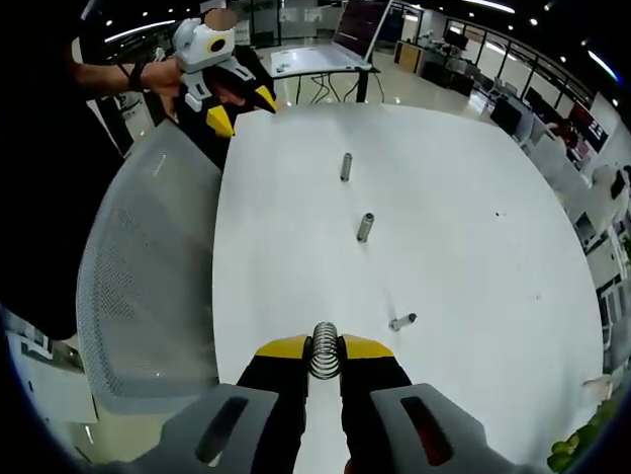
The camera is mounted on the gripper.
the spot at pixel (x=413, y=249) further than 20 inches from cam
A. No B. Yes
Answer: A
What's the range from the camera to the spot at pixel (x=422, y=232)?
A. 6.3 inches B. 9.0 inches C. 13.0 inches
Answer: C
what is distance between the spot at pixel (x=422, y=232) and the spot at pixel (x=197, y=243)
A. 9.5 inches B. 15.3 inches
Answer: B
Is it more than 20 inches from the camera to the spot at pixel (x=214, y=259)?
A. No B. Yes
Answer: A
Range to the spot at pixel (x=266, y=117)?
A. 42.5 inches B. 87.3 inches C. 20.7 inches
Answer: C
